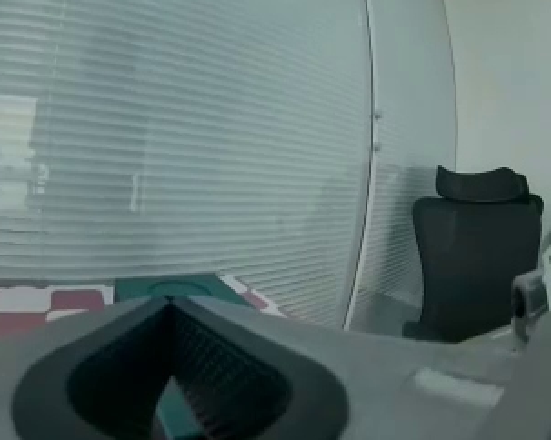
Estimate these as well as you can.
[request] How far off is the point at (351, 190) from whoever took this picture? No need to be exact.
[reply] Along the camera's viewing axis, the point at (351, 190) is 88 cm out.
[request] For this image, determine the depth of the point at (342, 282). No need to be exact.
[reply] Measured from the camera, the point at (342, 282) is 96 cm away.
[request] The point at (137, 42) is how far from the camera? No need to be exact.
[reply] The image puts the point at (137, 42) at a depth of 37 cm.
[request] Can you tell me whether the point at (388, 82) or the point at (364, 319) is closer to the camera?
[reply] The point at (388, 82) and the point at (364, 319) differ in depth, and the closer of them is the point at (388, 82).
